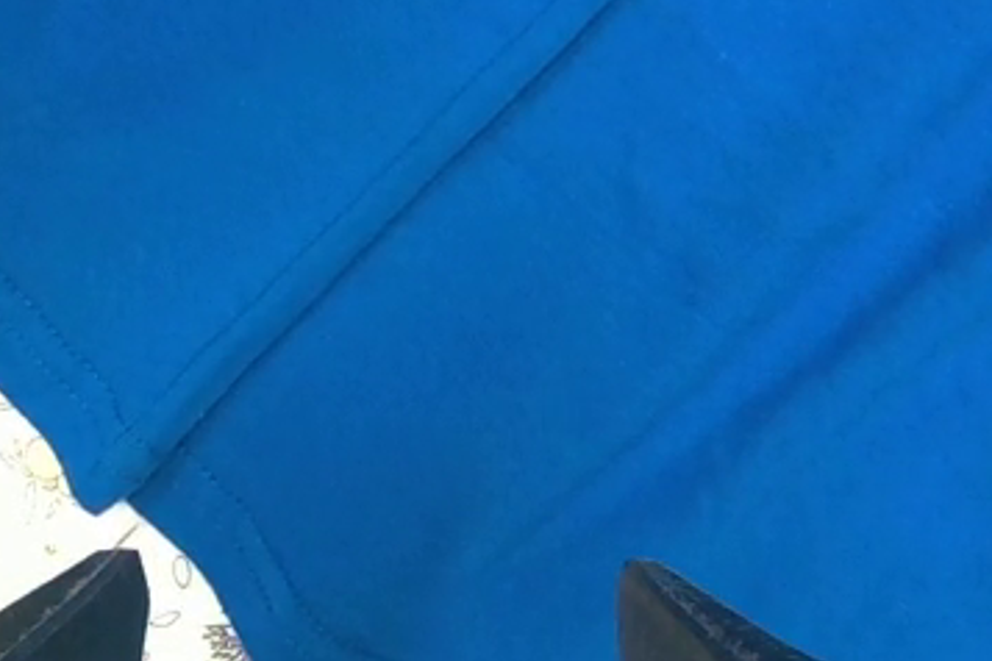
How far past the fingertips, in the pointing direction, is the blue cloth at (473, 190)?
8.2 cm

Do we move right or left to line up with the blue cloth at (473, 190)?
right

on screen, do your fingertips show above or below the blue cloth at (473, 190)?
below

